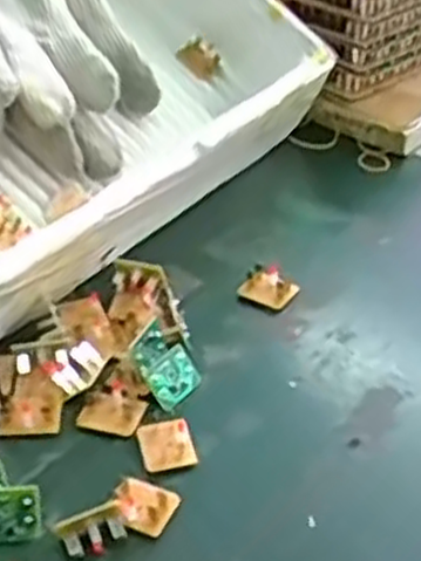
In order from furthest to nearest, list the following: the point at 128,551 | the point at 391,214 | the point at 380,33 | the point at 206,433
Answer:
the point at 380,33 > the point at 391,214 > the point at 206,433 > the point at 128,551

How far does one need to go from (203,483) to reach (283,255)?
18.1 centimetres

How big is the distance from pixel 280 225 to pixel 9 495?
263 mm

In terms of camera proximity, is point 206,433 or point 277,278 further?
point 277,278

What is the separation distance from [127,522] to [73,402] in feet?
0.28

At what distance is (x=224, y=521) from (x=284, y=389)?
0.09 m

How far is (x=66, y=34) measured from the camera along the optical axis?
59.1 cm

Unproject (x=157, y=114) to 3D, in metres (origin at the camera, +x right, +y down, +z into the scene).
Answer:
(-0.035, -0.112, 0.633)

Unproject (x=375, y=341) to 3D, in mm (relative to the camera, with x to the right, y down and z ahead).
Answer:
(94, 35, 510)

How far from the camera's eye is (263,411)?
465 mm

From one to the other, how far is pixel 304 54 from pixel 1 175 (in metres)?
0.22

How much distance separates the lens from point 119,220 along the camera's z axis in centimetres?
51.7

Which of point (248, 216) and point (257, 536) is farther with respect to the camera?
point (248, 216)

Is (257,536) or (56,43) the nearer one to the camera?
(257,536)

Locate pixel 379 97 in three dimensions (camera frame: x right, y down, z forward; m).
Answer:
(0.126, -0.136, 0.684)

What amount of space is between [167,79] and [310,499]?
1.152 ft

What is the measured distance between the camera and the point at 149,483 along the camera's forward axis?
0.42 metres

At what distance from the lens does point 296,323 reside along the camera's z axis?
1.703ft

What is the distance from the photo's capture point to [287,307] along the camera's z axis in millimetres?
530

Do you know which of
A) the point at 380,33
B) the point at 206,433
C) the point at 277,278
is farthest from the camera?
the point at 380,33

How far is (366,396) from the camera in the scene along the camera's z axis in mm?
477

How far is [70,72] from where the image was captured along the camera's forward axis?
0.59 metres

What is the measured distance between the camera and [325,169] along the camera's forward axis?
66.0 centimetres
